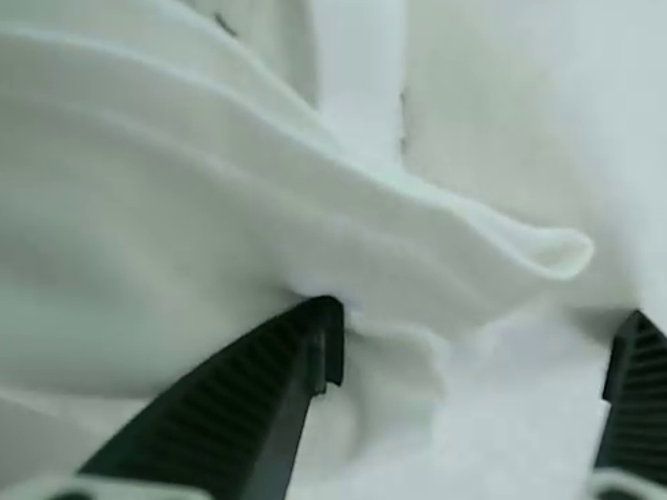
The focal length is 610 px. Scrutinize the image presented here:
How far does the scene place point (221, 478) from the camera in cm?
8.7

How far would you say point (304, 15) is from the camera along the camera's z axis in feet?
0.290

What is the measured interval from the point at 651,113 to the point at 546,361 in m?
0.050

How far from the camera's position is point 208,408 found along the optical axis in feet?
0.322

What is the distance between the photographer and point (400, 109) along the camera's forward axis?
0.095 metres

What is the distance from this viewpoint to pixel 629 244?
0.325ft

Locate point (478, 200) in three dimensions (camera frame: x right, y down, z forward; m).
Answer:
(0.024, -0.008, 0.102)

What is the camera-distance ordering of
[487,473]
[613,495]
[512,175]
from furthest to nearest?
[487,473], [512,175], [613,495]

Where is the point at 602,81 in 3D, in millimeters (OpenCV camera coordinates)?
(39, -24, 86)

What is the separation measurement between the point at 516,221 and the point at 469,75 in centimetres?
2.8

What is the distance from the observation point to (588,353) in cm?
11.2

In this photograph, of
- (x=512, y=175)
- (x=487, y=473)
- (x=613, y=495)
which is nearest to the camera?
(x=613, y=495)

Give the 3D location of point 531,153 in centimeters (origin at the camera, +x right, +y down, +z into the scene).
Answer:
(3.1, -1.5, 9.4)

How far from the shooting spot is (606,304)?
105 millimetres

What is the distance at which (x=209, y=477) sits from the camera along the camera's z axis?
0.285 feet

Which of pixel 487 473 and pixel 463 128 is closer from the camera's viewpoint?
pixel 463 128

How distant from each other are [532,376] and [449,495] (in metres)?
0.038

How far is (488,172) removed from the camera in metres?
0.098

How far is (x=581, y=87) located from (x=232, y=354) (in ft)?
0.234

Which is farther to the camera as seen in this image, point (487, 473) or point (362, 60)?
point (487, 473)

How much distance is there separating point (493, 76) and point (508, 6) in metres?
0.010

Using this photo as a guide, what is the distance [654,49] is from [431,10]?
0.104ft
